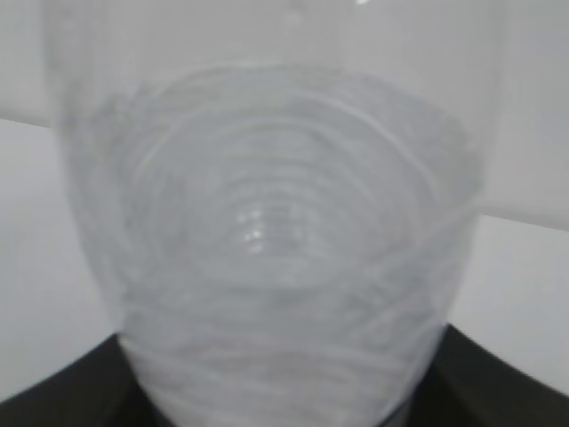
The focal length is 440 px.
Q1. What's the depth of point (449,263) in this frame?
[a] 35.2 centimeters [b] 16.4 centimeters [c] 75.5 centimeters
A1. [a]

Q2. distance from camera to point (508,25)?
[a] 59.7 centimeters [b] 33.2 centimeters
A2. [b]

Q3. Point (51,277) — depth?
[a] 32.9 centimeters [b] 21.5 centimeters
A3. [a]

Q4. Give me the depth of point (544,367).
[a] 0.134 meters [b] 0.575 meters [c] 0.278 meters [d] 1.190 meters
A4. [c]

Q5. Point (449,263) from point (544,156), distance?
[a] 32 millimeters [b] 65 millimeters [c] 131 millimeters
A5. [c]

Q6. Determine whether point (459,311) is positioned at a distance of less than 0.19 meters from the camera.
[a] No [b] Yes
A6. [a]

